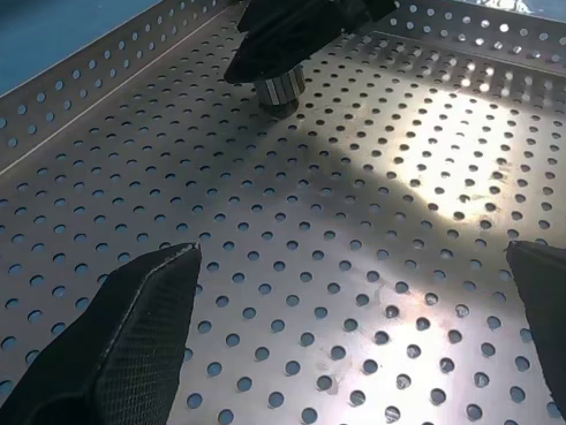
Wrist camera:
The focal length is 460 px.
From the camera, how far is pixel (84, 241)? Maybe 236 mm.
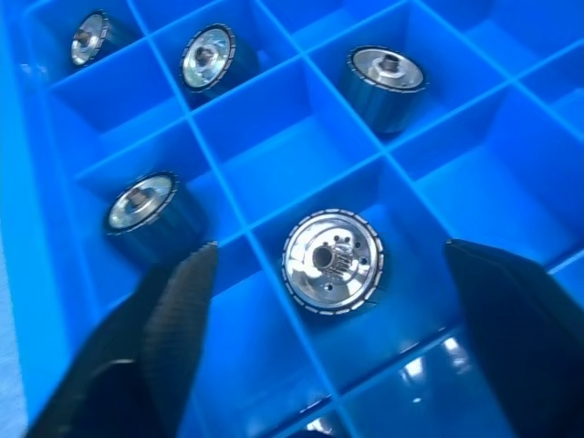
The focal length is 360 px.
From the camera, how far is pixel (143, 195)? Maybe 138 mm.
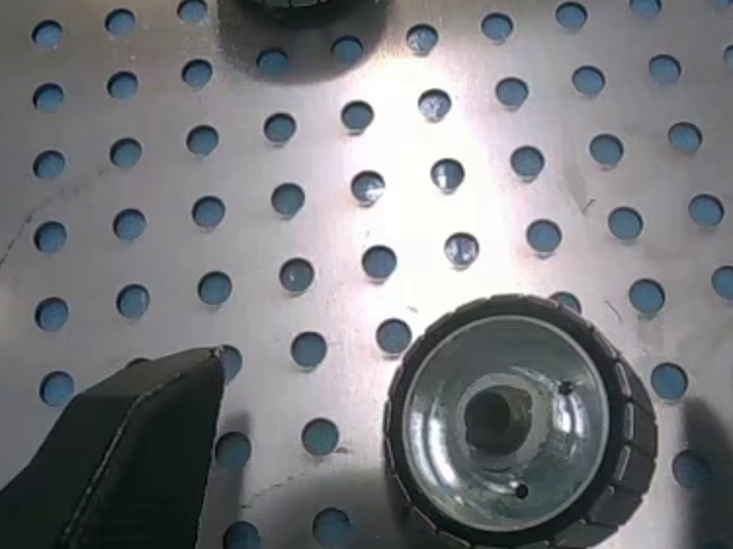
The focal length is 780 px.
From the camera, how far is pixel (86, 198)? Maybe 144 mm.
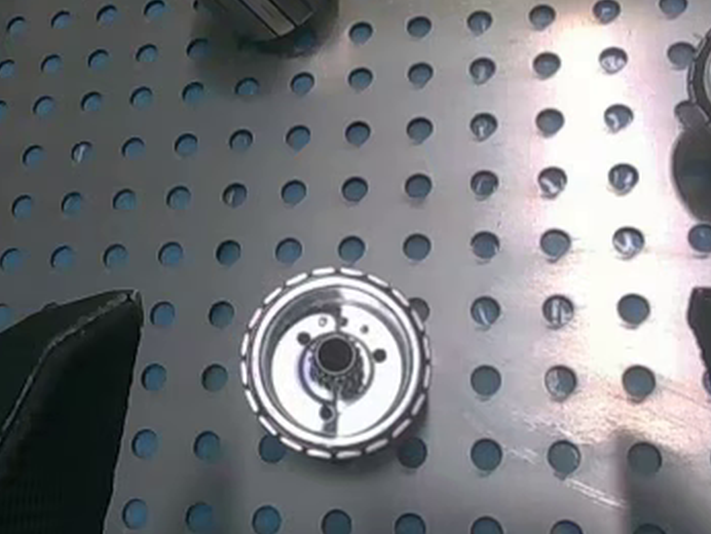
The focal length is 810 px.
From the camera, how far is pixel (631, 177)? Maybe 174 mm.
